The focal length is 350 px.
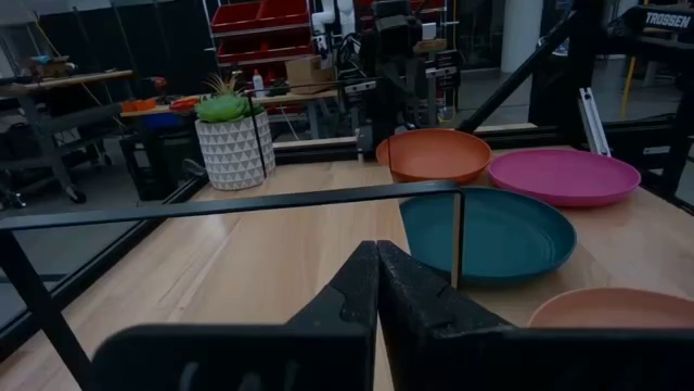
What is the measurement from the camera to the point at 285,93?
302.2 cm

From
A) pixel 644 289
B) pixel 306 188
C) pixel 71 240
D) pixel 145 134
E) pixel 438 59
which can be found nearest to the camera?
pixel 644 289

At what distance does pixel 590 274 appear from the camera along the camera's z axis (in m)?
0.35

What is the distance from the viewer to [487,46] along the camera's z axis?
4.60 metres

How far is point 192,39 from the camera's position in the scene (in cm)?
421.5

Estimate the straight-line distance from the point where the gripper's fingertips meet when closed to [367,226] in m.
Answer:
0.37

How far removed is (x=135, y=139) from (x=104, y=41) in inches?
85.19

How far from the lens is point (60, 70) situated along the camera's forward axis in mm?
3465

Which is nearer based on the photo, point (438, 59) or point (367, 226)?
point (367, 226)

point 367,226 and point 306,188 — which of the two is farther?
point 306,188

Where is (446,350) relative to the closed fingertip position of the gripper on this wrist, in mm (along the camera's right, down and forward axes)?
(4, 4, -57)

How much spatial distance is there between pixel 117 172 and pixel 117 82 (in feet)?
3.18

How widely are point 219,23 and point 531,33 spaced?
152.26 inches

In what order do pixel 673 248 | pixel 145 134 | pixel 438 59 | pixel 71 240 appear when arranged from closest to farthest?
pixel 673 248 < pixel 438 59 < pixel 71 240 < pixel 145 134

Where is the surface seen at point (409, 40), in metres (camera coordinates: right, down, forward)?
(0.090, -0.238, 0.526)

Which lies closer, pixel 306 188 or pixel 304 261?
pixel 304 261

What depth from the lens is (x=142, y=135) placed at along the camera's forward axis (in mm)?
2855

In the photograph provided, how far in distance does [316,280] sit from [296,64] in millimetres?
2522

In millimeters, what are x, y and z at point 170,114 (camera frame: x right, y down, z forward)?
(-1477, -695, 2883)

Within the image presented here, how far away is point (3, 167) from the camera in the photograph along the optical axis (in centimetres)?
327.1

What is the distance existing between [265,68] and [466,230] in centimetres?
373.1

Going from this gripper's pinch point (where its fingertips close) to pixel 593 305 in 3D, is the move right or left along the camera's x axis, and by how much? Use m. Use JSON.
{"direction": "right", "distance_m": 0.202}

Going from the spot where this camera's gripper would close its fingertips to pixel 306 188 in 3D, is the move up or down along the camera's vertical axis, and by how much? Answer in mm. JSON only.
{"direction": "up", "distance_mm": 38}

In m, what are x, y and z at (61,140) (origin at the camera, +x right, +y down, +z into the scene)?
(-2.912, -0.587, 3.506)

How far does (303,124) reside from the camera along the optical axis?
345.3cm

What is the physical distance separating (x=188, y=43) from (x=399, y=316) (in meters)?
4.97

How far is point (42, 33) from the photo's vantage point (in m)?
4.13
